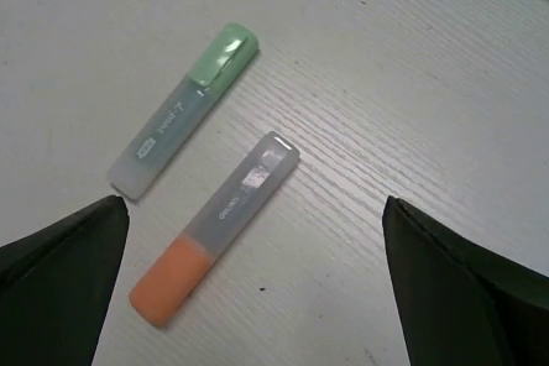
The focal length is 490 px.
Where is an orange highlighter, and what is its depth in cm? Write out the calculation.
Position in the image: (191, 256)
Edges: (142, 315), (285, 140)
Apparent span = √((285 - 142)² + (315 - 140)²) = 226 px
Actual span ≈ 11.8 cm
Distance from the camera = focal length × actual span / apparent span = 490 × 11.8 / 226 = 25.6 cm
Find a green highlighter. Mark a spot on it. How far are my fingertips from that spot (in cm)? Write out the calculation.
Where the fingertips would meet: pixel (254, 209), depth ≈ 14.9 cm
Green highlighter: pixel (229, 55), depth ≈ 27.9 cm
Forward = object depth - fingertip depth = 27.9 - 14.9 = 13.0 cm
Right of the fingertips ≈ -2.0 cm
Down from the fingertips ≈ -7.4 cm
Distance = √(forward² + right² + down²) = √(13.0² + (-2.0)² + (-7.4)²) = 15.1 cm
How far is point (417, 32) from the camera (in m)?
0.287
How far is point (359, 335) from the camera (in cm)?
24.6
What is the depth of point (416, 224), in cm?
12.2
